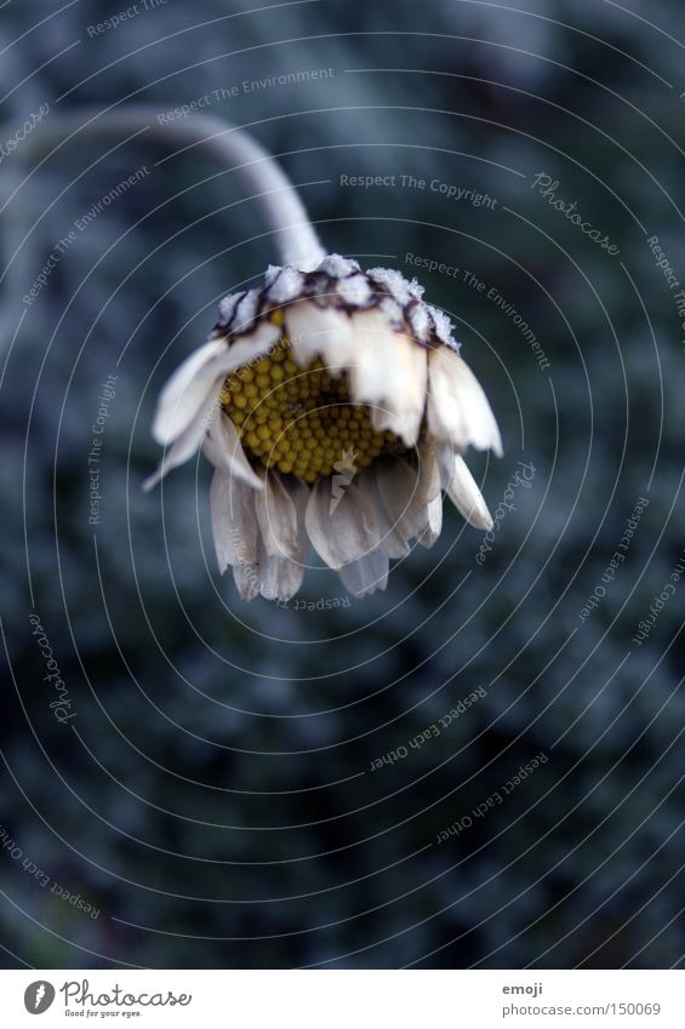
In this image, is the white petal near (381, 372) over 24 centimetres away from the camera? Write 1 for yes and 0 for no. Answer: 0
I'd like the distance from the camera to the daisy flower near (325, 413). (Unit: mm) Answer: 146 millimetres
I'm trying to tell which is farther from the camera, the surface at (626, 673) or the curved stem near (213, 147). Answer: the surface at (626, 673)
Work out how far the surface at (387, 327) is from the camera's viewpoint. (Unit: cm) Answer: 13 centimetres
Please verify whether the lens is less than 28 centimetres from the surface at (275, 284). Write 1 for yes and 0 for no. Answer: 1
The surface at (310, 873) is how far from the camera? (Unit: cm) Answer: 20 centimetres
